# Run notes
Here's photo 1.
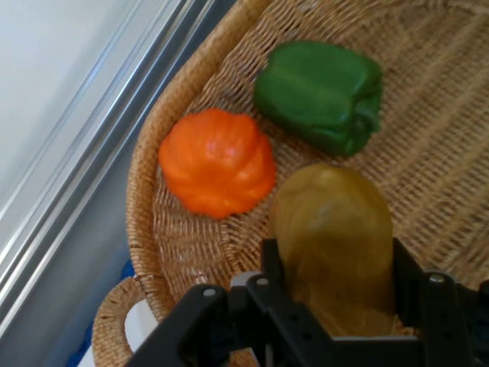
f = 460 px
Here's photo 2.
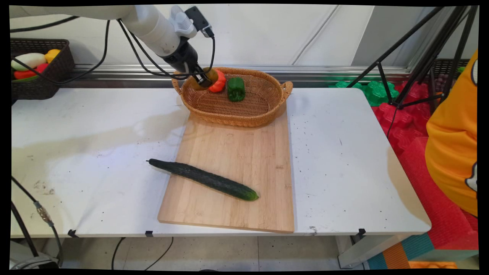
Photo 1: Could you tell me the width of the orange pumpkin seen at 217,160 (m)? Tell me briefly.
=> About 0.079 metres, judging by the image.
